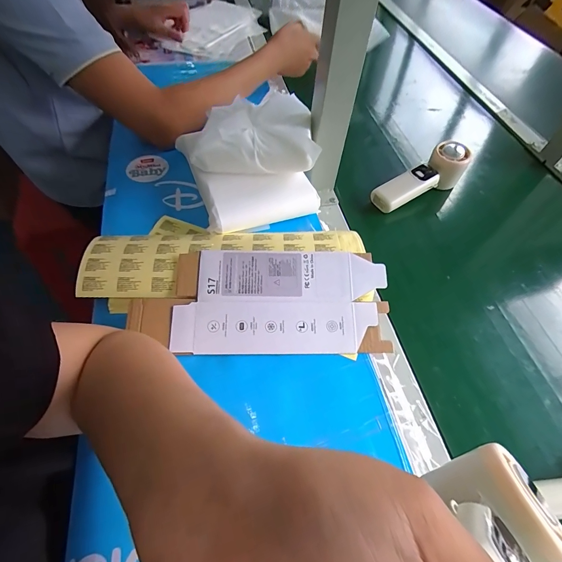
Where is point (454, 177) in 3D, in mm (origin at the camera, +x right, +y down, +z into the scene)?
(277, -166, 506)

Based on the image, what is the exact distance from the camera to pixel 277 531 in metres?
0.087

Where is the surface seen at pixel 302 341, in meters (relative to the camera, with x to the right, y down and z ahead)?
(0.024, 0.065, 0.342)

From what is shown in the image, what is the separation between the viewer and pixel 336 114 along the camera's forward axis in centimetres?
38.6

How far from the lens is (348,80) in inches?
13.97

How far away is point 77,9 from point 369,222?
522mm

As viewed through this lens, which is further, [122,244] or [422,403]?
[122,244]

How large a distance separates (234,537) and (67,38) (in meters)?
0.598

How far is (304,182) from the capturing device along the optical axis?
41.7 centimetres

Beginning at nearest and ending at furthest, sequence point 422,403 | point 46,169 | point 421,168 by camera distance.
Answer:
point 422,403
point 421,168
point 46,169

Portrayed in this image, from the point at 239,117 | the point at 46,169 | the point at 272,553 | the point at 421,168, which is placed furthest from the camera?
the point at 46,169

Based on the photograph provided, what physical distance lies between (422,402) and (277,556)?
28.9 cm

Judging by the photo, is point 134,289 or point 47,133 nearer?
point 134,289

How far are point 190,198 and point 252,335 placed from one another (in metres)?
0.238

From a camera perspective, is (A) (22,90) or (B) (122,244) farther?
(A) (22,90)

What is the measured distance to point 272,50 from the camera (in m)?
0.564

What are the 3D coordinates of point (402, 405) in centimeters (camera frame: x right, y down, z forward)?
(12.4, 12.7, 32.3)

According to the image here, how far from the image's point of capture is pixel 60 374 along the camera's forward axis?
22.0 cm

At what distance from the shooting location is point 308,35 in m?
0.576

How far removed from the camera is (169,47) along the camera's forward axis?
751 millimetres

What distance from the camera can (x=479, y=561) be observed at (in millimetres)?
89

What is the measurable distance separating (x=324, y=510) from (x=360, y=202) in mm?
514

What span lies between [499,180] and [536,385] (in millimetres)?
450
